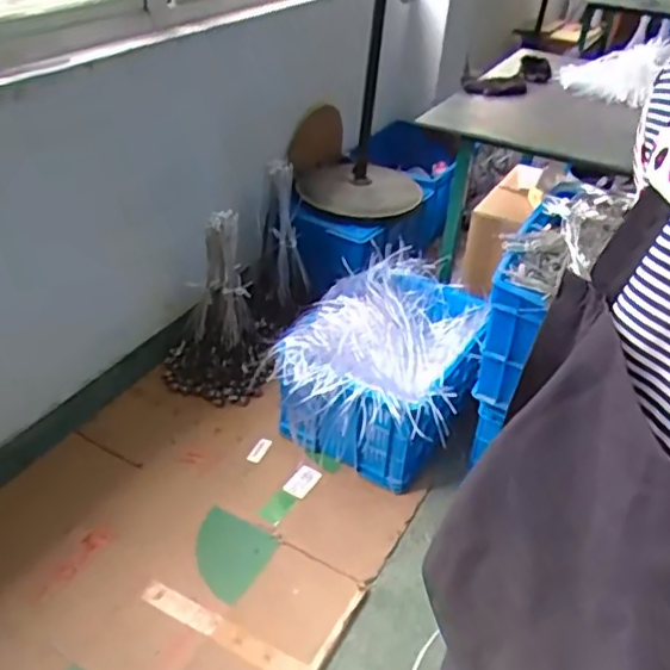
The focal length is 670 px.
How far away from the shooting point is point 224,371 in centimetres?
199.1

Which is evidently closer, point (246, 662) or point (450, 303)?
point (246, 662)

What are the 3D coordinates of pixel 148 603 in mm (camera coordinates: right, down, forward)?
(-399, 576, 1427)

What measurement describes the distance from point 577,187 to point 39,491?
152.0 centimetres

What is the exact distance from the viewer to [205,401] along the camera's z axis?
1.881m

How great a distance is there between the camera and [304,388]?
156.5cm

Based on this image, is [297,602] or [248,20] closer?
[297,602]

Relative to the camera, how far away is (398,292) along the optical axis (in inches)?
73.49

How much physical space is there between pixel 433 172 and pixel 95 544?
182.2cm

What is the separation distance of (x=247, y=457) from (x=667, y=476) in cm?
163.4

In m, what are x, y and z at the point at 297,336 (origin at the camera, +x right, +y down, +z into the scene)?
(-0.090, 0.004, 1.602)

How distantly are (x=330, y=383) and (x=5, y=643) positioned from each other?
84.8 centimetres

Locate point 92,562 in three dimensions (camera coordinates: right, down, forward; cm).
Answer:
(-54.0, 50.5, 148.3)

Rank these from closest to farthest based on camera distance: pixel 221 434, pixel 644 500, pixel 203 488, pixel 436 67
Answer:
1. pixel 644 500
2. pixel 203 488
3. pixel 221 434
4. pixel 436 67

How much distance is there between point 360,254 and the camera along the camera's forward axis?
1999 millimetres

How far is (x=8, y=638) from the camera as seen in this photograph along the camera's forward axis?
134.1 cm

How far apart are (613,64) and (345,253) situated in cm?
91.9

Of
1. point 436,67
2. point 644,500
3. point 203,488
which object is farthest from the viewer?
point 436,67

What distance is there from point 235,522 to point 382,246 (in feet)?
2.947

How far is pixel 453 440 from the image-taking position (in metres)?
1.658

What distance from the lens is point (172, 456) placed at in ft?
5.578

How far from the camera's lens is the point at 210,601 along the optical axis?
4.671 feet
